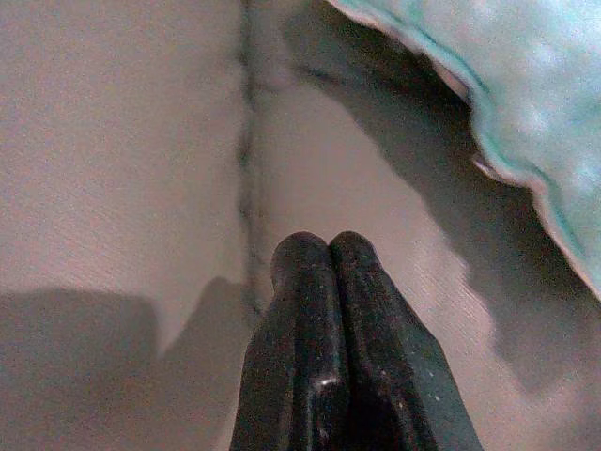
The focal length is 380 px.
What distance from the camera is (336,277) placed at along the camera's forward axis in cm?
7.8

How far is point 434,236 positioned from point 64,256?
0.511 feet

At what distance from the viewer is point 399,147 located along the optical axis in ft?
0.653

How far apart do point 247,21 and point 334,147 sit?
118 millimetres

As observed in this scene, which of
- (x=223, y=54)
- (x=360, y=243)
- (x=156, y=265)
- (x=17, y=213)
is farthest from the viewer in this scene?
(x=223, y=54)

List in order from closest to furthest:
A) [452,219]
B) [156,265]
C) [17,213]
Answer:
[17,213], [156,265], [452,219]

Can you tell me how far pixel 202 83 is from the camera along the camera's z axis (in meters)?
0.217

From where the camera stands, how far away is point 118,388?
0.446 feet

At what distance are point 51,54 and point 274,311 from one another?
0.152 metres

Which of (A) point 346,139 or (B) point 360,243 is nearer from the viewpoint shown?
(B) point 360,243

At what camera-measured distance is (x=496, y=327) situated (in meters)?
0.171

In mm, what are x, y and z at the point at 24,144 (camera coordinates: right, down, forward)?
(-102, -30, 136)

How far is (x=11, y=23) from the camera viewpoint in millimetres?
145

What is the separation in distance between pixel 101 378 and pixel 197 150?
0.379 feet

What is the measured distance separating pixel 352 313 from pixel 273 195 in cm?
14.2

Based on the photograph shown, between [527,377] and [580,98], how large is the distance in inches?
4.54

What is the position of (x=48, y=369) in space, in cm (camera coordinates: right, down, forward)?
(-8.4, 4.6, 12.3)

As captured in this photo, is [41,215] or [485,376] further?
[485,376]

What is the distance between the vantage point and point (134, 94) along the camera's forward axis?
17.2 centimetres

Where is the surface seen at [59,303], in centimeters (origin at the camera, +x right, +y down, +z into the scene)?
(-8.3, 2.6, 12.7)

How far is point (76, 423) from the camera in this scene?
0.126 meters

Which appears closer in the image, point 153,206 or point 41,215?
point 41,215

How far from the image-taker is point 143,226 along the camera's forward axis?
0.155 meters
